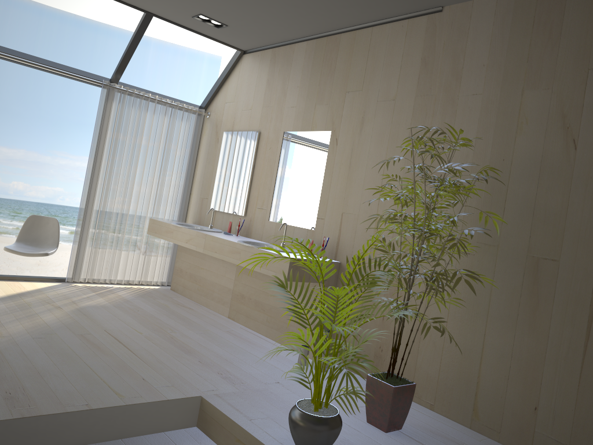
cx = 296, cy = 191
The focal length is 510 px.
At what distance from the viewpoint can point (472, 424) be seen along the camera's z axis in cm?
308

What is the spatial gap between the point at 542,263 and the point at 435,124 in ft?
3.93

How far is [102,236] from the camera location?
212 inches

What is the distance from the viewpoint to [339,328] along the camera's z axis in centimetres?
220

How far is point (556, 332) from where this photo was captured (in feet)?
9.21

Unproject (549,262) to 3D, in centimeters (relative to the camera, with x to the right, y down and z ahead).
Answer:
(143, 40, 289)

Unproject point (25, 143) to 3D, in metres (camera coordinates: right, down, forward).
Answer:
(-7.40, -1.32, 13.99)

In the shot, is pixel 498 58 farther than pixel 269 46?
No

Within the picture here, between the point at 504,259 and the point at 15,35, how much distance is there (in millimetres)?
14524

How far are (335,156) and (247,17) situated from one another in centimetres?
150

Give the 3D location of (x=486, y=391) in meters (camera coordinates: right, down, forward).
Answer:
(1.13, 1.19, 3.05)

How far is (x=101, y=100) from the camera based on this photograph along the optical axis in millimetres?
5241

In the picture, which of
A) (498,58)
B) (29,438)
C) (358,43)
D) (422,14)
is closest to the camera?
(29,438)

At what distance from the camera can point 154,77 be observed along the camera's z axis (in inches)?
608

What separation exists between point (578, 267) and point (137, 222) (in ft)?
14.1

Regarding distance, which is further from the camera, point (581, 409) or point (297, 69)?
point (297, 69)

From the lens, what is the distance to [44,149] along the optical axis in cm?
1423

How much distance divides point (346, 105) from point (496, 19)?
1359 millimetres

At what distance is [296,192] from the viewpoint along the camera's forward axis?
4633 mm

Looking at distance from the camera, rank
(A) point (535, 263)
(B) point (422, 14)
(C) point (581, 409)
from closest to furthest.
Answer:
(C) point (581, 409)
(A) point (535, 263)
(B) point (422, 14)

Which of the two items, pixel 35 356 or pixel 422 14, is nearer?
pixel 35 356

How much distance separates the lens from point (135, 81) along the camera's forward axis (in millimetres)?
15237

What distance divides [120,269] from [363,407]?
3.35 metres
